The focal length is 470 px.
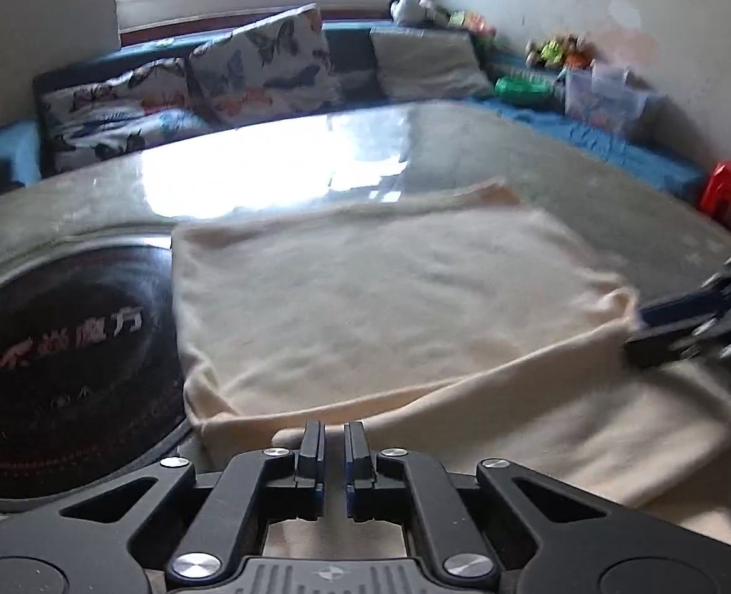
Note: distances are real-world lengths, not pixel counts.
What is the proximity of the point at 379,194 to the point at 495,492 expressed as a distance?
1.126 ft

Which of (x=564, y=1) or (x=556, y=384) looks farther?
(x=564, y=1)

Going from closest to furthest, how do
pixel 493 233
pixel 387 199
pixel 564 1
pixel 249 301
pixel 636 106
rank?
pixel 249 301 → pixel 493 233 → pixel 387 199 → pixel 636 106 → pixel 564 1

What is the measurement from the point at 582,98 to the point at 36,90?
7.745 ft

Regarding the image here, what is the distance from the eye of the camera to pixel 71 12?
1.408 metres

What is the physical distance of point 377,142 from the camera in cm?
52.2

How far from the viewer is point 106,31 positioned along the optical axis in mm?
1549

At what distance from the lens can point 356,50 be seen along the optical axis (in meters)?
2.040

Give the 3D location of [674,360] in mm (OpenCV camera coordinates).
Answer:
(168, 32, 210)

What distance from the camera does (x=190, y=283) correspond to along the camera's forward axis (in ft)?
0.931

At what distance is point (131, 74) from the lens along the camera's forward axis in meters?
1.539

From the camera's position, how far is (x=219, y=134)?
0.558 m

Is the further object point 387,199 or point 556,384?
point 387,199

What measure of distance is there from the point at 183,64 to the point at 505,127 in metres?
1.596

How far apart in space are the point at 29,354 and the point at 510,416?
27.7 centimetres

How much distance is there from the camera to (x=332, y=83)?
1.949m

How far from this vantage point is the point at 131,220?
366 mm

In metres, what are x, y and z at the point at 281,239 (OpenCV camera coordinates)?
(-0.060, -0.042, 0.328)

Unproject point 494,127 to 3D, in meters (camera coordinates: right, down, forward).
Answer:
(0.184, -0.239, 0.609)

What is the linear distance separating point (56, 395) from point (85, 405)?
24 mm

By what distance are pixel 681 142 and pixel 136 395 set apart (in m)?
2.291

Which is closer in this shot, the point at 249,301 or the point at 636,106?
the point at 249,301

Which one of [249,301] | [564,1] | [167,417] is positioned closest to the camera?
[167,417]
